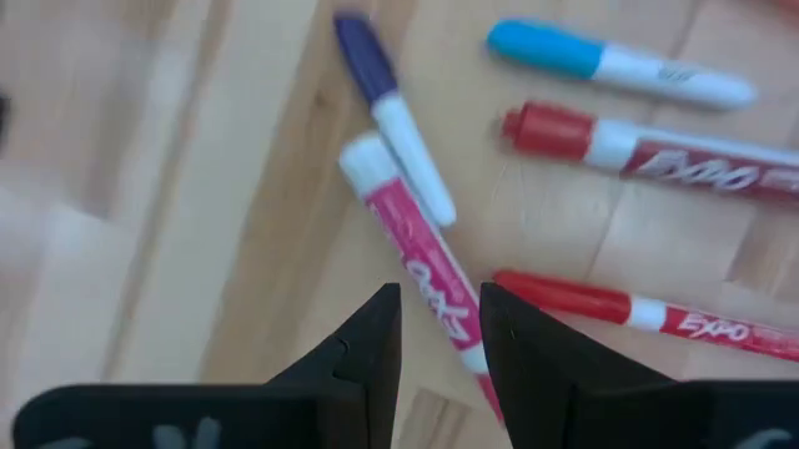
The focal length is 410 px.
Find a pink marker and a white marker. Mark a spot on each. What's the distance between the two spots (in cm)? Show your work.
Pink marker: pixel (370, 168), depth ≈ 13.9 cm
White marker: pixel (537, 44), depth ≈ 13.6 cm
Gap in the image plane ≈ 7.1 cm
Depth gap = 13.9 − 13.6 = 0.3 cm
Distance = √(gap in the image plane² + depth gap²) = √(7.1² + 0.3²) = 7.1 cm
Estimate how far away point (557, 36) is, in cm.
13.5
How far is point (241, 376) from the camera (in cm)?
17.0
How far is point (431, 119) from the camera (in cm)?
15.3
